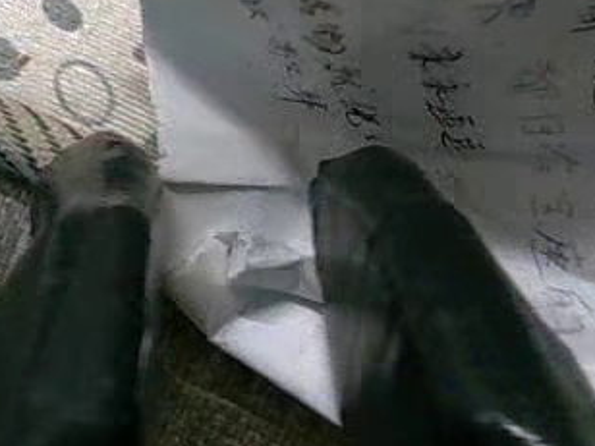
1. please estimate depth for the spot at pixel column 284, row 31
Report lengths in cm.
10.1cm.
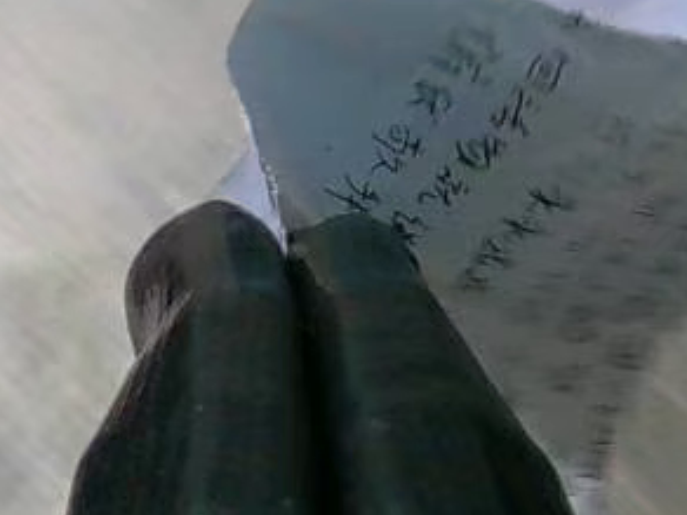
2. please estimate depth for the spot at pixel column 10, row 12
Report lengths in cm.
87.5cm.
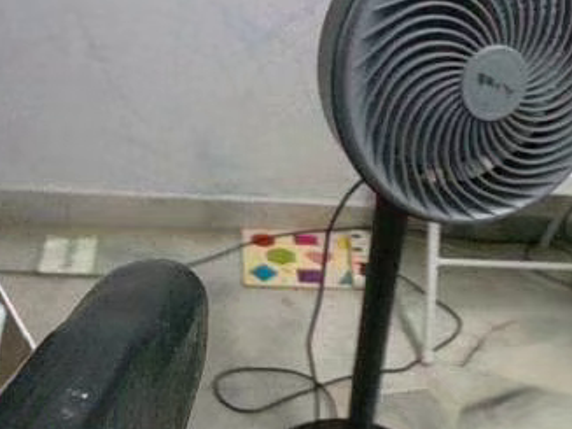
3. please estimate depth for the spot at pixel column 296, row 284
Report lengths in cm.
134.0cm.
